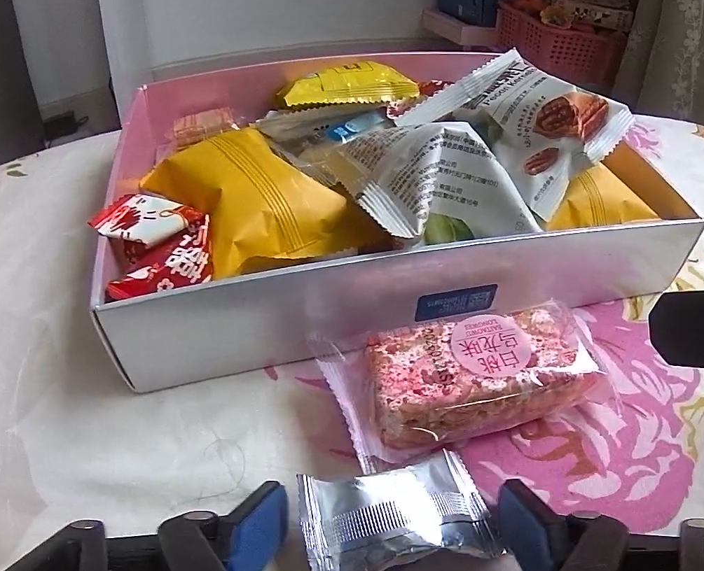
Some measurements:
Question: Please tell me the depth of the spot at (357, 484) as seen from the camera.
A: 14 cm
B: 25 cm
Answer: A

Question: How far does the camera sit from the pink snack box at (327, 329)?
A: 6 cm
B: 19 cm
C: 10 cm
Answer: B

Question: How far off is the pink nougat bar at (474, 378) from whoever took this picture?
A: 28 cm
B: 16 cm
Answer: B

Question: Could you work out the distance between the small silver packet at (390, 525) and the pink snack box at (327, 329)?
A: 5 cm
B: 13 cm
C: 8 cm
Answer: C

Question: How far away from the viewer does the small silver packet at (390, 525) sit?
A: 13 cm
B: 24 cm
Answer: A

Question: Measure the straight-line distance from the pink nougat bar at (474, 378) to the spot at (649, 404).
A: 13 cm
B: 9 cm
Answer: B

